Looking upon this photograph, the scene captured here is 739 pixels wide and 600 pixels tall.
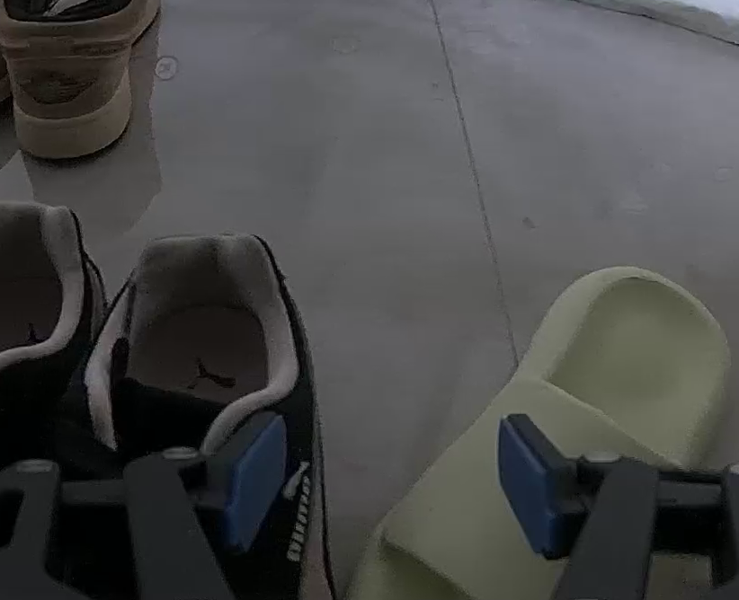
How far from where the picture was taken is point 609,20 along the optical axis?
601mm

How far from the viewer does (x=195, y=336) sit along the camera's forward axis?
10.01 inches

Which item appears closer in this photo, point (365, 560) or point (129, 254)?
point (365, 560)

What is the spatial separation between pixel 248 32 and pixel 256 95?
8.5 cm

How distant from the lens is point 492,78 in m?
0.487

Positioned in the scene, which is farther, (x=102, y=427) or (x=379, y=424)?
(x=379, y=424)

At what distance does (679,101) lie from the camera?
0.527m

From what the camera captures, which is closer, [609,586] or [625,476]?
[609,586]

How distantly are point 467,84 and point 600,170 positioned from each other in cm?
11.9

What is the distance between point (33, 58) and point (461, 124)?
0.916ft

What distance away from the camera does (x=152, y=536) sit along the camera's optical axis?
0.258 feet

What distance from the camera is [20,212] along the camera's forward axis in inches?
9.17

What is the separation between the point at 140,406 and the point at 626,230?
0.330 m

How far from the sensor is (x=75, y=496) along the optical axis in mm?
91

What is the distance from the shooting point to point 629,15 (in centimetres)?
61.9

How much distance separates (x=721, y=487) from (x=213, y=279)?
0.195 metres

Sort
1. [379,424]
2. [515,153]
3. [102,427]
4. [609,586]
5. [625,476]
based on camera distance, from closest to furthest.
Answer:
[609,586]
[625,476]
[102,427]
[379,424]
[515,153]

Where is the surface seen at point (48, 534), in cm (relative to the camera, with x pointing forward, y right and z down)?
(7.6, -4.2, 3.1)

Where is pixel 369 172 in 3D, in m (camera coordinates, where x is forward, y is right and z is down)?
(0.399, 0.000, -0.077)

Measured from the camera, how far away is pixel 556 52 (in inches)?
21.11

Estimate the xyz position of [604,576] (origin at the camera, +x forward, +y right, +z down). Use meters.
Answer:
(0.069, 0.026, 0.032)

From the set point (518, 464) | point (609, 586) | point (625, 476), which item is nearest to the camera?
point (609, 586)

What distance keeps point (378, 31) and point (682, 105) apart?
273 mm
